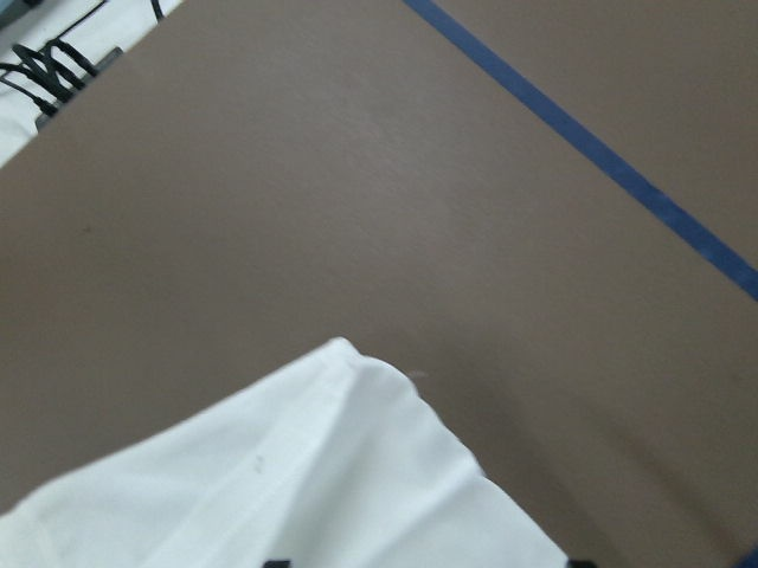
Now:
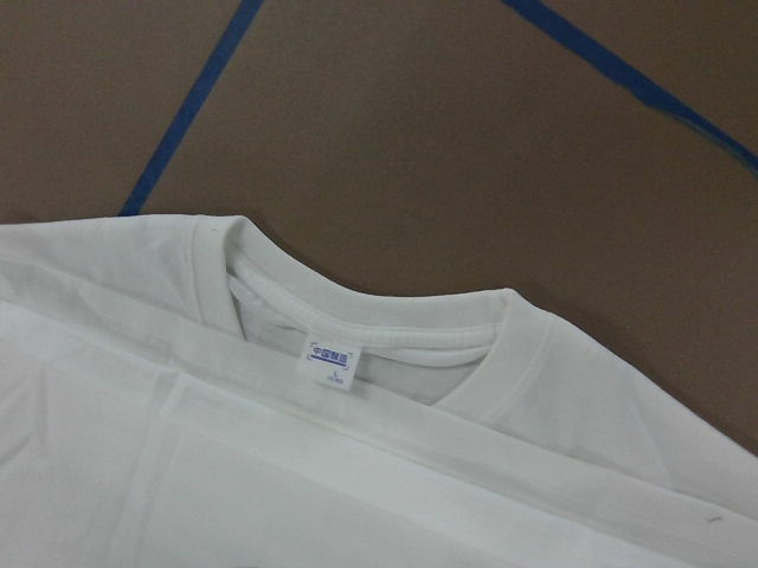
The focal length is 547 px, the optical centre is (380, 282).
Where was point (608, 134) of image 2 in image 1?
out of view
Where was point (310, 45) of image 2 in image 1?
out of view
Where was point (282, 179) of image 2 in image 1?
out of view
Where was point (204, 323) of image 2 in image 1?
out of view
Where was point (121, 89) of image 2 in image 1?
out of view
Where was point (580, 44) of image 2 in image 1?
out of view
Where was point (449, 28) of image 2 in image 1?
out of view
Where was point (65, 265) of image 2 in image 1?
out of view
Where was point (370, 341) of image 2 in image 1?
out of view
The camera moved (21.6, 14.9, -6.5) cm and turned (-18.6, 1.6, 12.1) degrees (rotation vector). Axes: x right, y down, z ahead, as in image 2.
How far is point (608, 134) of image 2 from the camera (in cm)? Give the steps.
In image 1: out of view, so can't triangulate
Estimated depth ≈ 26.0 cm
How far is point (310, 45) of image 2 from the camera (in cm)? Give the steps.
In image 1: out of view, so can't triangulate
Estimated depth ≈ 28.3 cm
